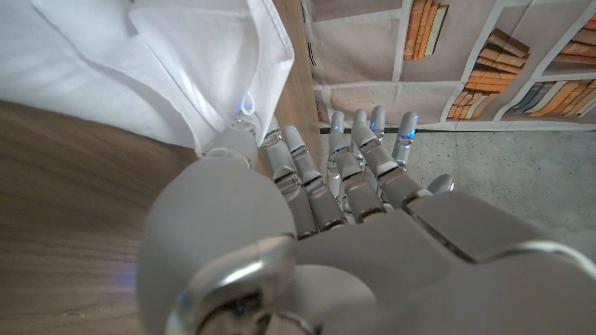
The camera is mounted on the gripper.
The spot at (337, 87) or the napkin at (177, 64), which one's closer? The napkin at (177, 64) is closer to the camera.
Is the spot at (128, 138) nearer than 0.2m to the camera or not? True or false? True.
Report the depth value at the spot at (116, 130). 0.134m, roughly.
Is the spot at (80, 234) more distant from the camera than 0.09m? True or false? True.
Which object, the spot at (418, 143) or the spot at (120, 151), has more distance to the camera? The spot at (418, 143) is more distant.
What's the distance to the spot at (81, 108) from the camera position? 0.113m.
